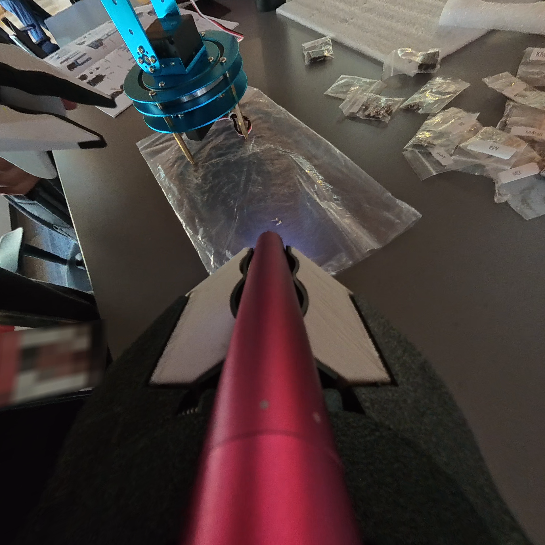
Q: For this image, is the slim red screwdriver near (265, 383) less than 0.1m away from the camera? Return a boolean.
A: true
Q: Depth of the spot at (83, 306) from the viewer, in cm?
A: approximately 22.2cm
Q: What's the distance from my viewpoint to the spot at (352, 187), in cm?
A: approximately 21.5cm
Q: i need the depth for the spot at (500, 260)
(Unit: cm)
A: approximately 16.3cm
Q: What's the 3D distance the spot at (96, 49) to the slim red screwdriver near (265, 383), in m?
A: approximately 0.732m
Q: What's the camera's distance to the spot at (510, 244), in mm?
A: approximately 166mm
